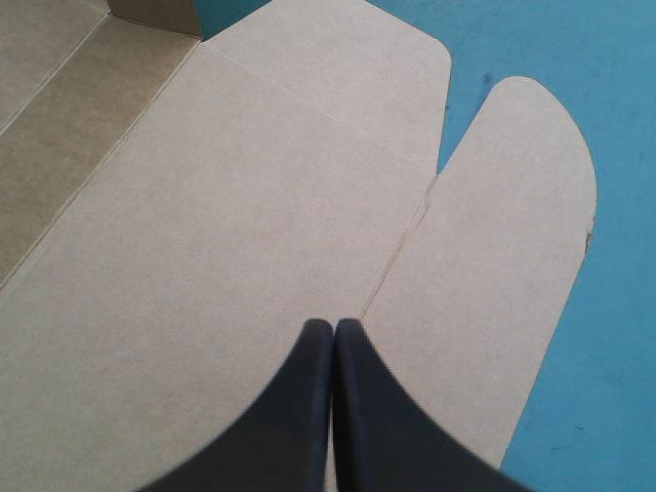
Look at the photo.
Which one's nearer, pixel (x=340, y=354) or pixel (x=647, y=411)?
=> Pretty sure it's pixel (x=340, y=354).
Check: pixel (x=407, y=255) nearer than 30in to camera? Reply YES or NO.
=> YES
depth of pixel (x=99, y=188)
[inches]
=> Estimated at 12.9in.
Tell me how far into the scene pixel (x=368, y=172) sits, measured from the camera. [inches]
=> Around 13.1in.
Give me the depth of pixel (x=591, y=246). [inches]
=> It's 12.3in away.
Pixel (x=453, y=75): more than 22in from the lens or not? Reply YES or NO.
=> NO
